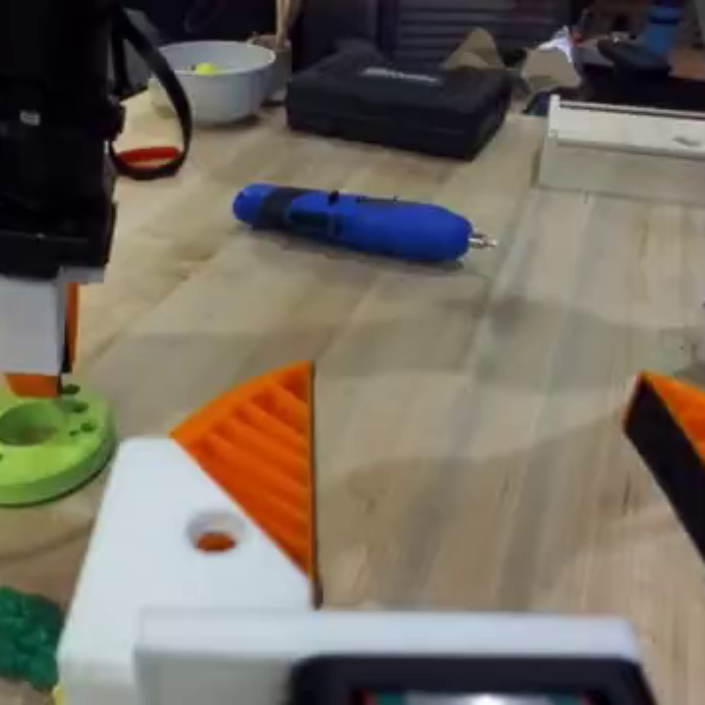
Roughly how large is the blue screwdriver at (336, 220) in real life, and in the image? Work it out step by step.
Actual size ≈ 22.7 cm
Edge pixels: (233, 205), (495, 243)
Size in the image = sqrt((495 - 233)^2 + (243 - 205)^2) = 265 px
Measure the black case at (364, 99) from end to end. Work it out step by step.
Actual size ≈ 24.6 cm
Edge pixels: (289, 90), (503, 116)
Size in the image = sqrt((503 - 289)^2 + (116 - 90)^2) = 216 px
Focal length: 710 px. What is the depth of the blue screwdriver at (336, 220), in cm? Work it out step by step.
Distance from the camera = focal length * actual size / size in the image = 710 * 22.7 / 265 = 60.8 cm
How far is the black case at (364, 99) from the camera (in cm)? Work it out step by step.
Distance from the camera = focal length * actual size / size in the image = 710 * 24.6 / 216 = 80.9 cm
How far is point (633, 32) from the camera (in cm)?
176.4
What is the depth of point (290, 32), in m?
0.963
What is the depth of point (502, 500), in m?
0.384
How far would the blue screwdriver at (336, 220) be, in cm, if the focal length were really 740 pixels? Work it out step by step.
Distance from the camera = focal length * actual size / size in the image = 740 * 22.7 / 265 = 63.4 cm
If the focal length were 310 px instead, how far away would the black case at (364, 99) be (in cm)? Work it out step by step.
Distance from the camera = focal length * actual size / size in the image = 310 * 24.6 / 216 = 35.3 cm
